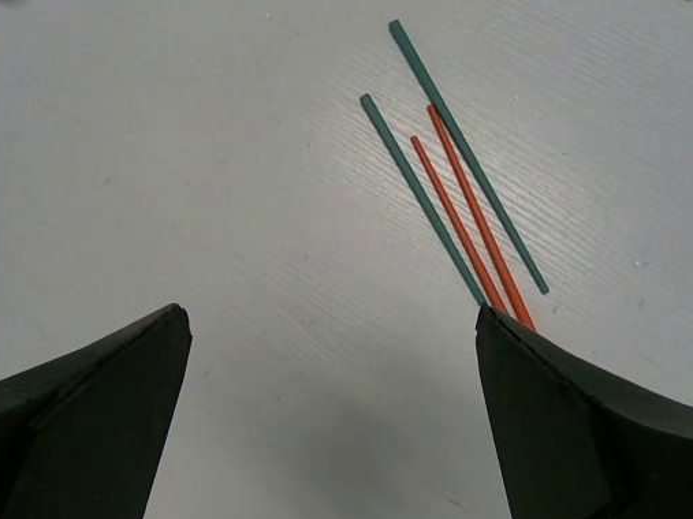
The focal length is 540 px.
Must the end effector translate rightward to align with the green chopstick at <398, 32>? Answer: Yes.
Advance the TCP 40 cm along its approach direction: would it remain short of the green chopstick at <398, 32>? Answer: No.
